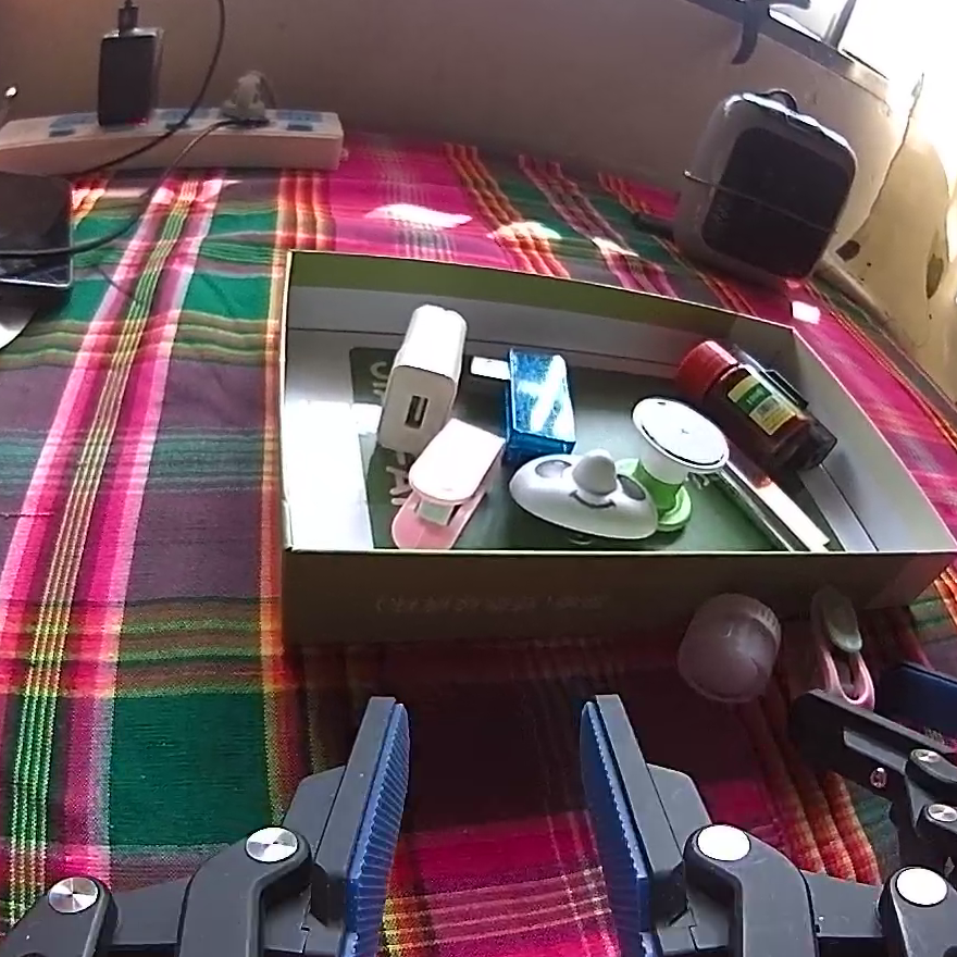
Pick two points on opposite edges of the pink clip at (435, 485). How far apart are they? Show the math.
True size: about 2.0 cm
Endpoints: (408, 473), (478, 504)
Size in the image = sqrt((478 - 408)^2 + (504 - 473)^2) = 77 px
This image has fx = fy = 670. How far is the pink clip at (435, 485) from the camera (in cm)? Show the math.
Depth = focal length * true size / size in the image = 670 * 2.0 / 77 = 17.4 cm
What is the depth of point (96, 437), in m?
0.190
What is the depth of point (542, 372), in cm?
24.1
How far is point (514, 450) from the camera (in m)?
0.219
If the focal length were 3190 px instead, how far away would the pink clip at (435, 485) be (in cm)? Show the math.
Depth = focal length * true size / size in the image = 3190 * 2.0 / 77 = 82.9 cm
